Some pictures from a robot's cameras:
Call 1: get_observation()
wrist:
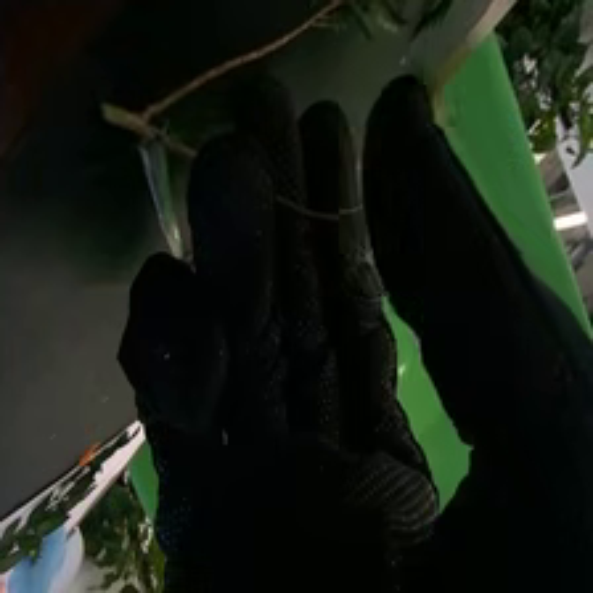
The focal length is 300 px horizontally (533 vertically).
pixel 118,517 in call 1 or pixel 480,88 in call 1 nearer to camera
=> Pixel 480,88 in call 1
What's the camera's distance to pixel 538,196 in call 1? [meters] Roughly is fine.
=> 1.2 m
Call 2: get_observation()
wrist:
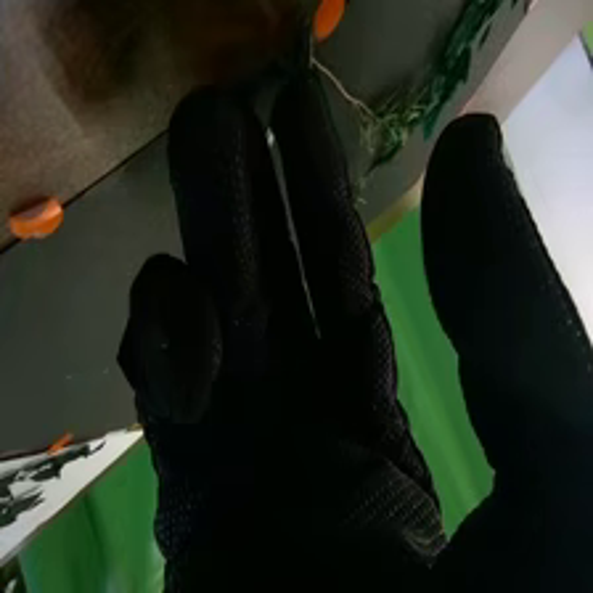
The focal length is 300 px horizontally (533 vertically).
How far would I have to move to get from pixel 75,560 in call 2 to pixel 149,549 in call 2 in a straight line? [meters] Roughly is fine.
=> 0.3 m
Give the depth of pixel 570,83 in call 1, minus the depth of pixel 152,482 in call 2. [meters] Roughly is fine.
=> 1.1 m
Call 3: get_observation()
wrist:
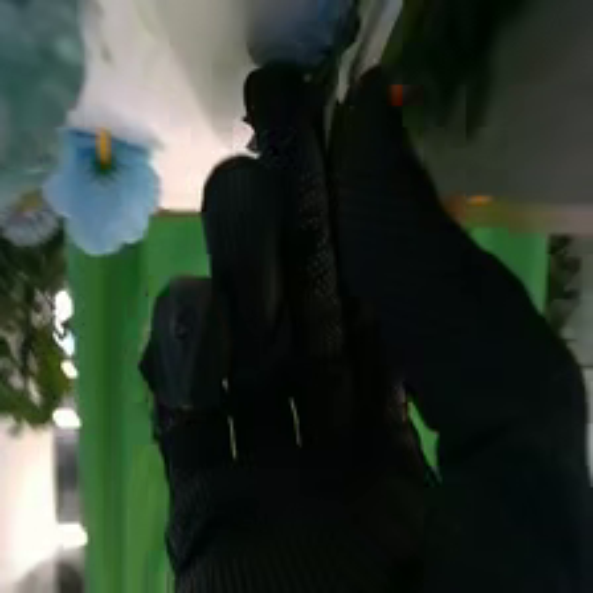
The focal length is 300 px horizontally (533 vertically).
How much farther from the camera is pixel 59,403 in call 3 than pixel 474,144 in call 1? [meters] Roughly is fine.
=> 1.5 m
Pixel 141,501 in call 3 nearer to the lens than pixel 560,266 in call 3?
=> Yep
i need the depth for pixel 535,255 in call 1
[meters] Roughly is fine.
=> 1.2 m
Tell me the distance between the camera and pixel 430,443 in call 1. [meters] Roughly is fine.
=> 1.3 m
